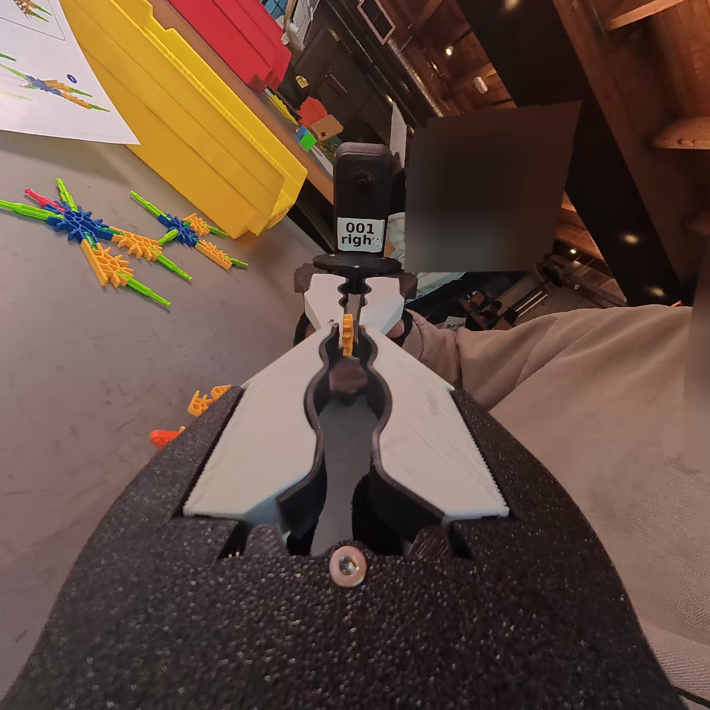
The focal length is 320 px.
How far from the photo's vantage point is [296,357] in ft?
0.361

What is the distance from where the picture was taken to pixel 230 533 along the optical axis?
0.059 metres

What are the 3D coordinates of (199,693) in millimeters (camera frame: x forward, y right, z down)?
(39, -19, 42)

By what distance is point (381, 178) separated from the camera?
0.808 ft

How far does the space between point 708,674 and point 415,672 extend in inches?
8.73

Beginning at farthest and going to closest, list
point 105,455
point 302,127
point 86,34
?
point 302,127 > point 86,34 > point 105,455

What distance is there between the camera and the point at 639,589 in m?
0.191

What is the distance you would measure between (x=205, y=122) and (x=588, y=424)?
467 mm

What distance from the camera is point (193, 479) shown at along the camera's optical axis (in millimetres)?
69

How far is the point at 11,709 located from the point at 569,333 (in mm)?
433

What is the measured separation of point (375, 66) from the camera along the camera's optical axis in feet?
16.304

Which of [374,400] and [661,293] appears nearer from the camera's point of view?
[374,400]

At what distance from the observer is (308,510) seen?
0.232 ft

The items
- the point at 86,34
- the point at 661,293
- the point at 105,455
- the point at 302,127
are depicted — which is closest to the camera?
the point at 105,455

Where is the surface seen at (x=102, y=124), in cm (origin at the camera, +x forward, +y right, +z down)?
(28.6, -22.1, -20.0)

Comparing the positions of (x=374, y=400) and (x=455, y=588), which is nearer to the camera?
(x=455, y=588)

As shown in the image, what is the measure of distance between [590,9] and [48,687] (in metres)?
4.627

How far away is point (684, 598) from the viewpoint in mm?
178

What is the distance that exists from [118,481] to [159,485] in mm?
109

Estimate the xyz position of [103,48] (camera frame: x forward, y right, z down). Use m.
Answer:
(0.312, -0.239, -0.290)

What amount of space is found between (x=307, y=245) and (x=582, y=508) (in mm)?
582

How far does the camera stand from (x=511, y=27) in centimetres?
314.7
